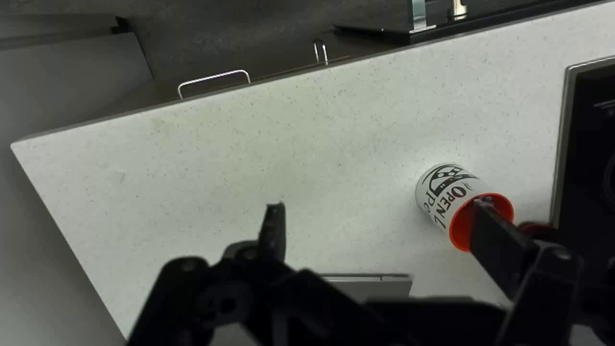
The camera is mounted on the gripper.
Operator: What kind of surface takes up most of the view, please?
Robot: A pale speckled countertop
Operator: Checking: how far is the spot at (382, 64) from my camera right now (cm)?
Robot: The spot at (382, 64) sits about 43.0cm away.
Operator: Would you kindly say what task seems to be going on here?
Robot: The gripper seems to be reaching for or handling a mug.
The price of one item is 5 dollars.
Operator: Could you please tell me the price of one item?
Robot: 5 dollars
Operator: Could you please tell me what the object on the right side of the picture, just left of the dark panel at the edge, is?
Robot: A white mug with black lettering
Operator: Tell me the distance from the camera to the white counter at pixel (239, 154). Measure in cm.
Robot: I'd estimate 45.0cm.
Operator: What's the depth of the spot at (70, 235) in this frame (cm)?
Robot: 46.1cm.
